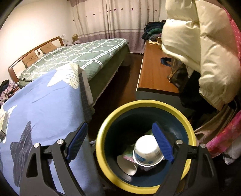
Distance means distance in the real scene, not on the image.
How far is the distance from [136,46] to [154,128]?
108.51 inches

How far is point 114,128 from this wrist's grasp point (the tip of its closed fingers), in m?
0.114

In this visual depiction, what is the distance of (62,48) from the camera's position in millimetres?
1925

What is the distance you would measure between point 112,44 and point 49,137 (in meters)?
1.500

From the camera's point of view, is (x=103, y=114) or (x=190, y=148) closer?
(x=190, y=148)

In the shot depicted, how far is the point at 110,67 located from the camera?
1145 mm

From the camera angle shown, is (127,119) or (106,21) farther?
(106,21)

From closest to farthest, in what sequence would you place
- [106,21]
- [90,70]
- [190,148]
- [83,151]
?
[190,148]
[83,151]
[90,70]
[106,21]

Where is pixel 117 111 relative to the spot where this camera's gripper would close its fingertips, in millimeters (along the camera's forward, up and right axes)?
(103, 5, -5)

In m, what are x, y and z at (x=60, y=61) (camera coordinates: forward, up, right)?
(1.124, 0.578, -0.903)

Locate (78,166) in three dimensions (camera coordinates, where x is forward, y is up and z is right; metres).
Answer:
(0.105, -0.106, -0.064)

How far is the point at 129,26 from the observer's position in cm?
202.3

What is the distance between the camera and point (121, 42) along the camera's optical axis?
147.3 centimetres

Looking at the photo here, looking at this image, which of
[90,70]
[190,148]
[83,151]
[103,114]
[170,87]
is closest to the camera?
[190,148]

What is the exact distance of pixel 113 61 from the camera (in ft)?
4.006

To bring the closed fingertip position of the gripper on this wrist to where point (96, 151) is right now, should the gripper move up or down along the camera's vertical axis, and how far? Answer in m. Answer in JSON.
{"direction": "down", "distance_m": 0.070}

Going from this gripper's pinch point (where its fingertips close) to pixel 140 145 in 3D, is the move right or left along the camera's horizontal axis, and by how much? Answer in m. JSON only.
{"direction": "right", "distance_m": 0.051}

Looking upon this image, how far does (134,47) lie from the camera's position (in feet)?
7.802

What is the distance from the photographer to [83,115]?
0.684 ft

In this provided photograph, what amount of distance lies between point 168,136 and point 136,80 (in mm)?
1646

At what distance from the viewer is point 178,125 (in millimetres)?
212

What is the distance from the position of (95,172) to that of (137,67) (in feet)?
6.945

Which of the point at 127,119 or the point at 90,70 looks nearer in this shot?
the point at 127,119

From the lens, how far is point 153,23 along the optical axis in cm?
165.7

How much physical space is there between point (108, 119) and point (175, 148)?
0.562 feet

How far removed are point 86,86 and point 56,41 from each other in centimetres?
284.4

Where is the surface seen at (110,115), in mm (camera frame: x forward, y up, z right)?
(225, -40, -21)
